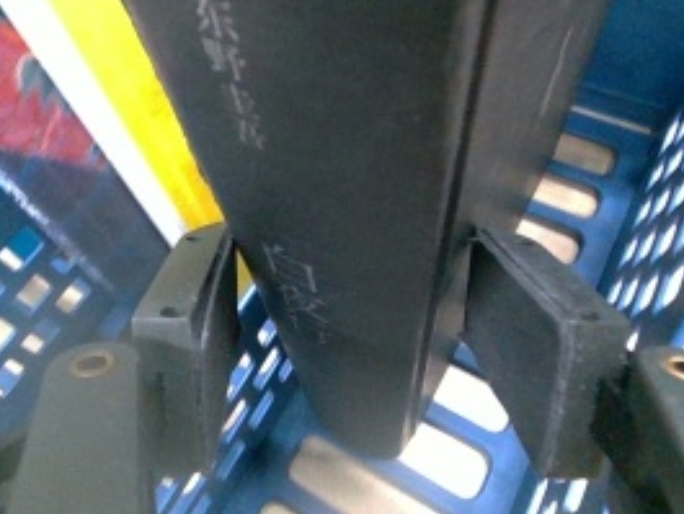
Input: Does point (646, 280) appear closer to the camera than the black book at pixel (339, 184) in this picture?
(A) No
(B) Yes
Output: (A) No
Input: For point (29, 76) and point (517, 466), which is farther from the camera?
(A) point (29, 76)
(B) point (517, 466)
Output: (B) point (517, 466)
Input: Please estimate how far point (86, 280) lies from the black book at pixel (339, 184).
(A) 7 inches
(B) 3 inches
Output: (A) 7 inches
Input: depth of point (29, 156)
(A) 10 inches
(B) 5 inches
Output: (B) 5 inches
Input: Does the camera see point (654, 324) at a greater distance than point (86, 280)?
(A) Yes
(B) No
Output: (B) No
